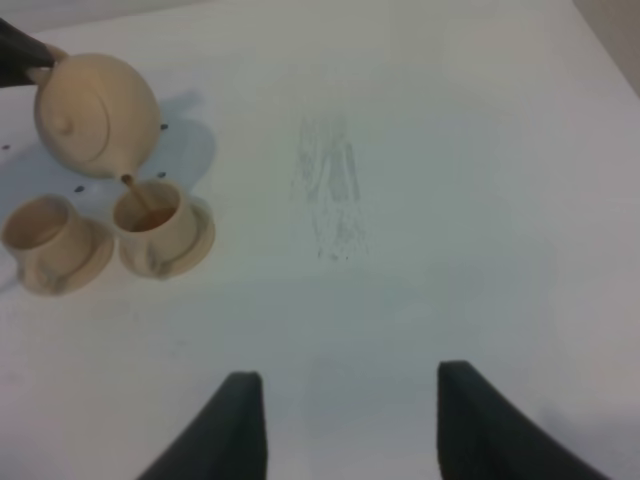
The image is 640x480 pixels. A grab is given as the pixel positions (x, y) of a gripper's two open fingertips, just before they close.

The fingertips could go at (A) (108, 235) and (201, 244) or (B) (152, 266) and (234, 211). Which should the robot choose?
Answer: A

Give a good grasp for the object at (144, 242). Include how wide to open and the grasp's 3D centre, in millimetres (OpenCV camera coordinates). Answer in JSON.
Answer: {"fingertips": [[108, 253], [208, 209]], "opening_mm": 80, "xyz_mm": [-123, -8, 463]}

